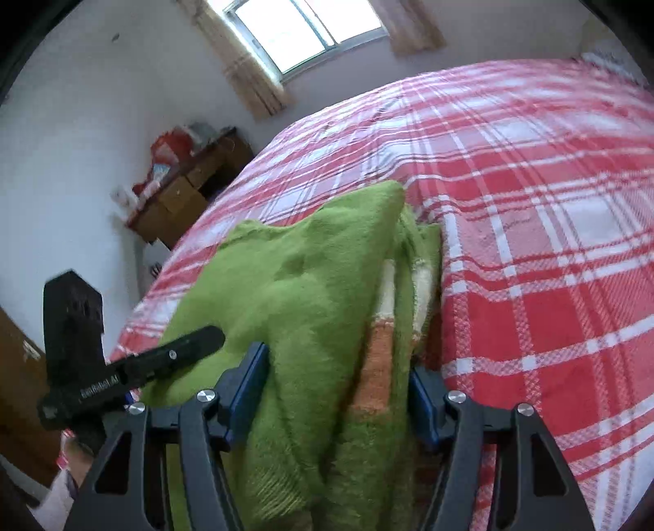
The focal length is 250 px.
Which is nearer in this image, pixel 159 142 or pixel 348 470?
pixel 348 470

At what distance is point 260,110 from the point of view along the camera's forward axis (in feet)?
5.453

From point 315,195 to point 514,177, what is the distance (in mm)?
233

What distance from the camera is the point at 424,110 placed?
35.7 cm

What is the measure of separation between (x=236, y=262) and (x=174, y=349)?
109 millimetres

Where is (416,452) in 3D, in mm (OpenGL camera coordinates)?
(33, -66, -76)

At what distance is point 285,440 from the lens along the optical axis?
0.248ft

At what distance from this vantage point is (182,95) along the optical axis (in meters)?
1.606

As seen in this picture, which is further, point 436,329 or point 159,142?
point 159,142

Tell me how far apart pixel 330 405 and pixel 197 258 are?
0.378 meters

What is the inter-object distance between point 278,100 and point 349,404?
7.050 feet

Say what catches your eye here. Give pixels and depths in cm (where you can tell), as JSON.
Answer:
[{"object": "cluttered wooden desk", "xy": [184, 184], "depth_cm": 145.0}, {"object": "garment", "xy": [285, 294], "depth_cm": 12.3}, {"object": "plaid bed", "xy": [551, 244]}, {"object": "window", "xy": [302, 32]}]

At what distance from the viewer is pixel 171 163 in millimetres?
1670

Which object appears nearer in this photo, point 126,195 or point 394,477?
point 394,477

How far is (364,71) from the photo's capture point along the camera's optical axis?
1373mm

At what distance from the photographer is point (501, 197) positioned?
5.94 inches

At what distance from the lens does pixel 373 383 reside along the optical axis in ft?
0.278

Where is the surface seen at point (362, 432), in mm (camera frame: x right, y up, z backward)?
(12, -53, -76)
